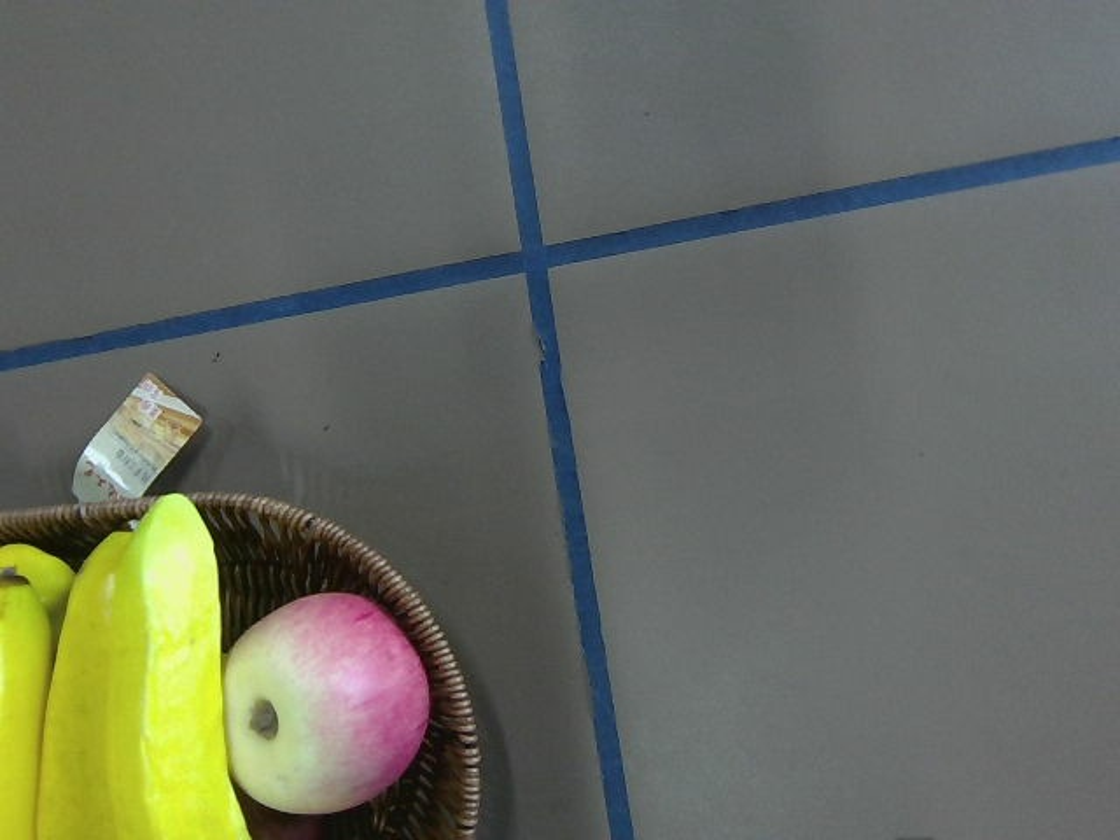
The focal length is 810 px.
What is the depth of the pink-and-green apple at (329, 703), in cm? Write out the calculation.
Physical size ≈ 7.4 cm
Edges: (227, 718), (430, 689)
Apparent size = √((430 − 227)² + (718 − 689)²) = 205 px
Distance = focal length × physical size / apparent size = 810 × 7.4 / 205 = 29.2 cm
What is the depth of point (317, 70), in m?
0.38
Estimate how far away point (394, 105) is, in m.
0.38
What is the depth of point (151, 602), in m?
0.29
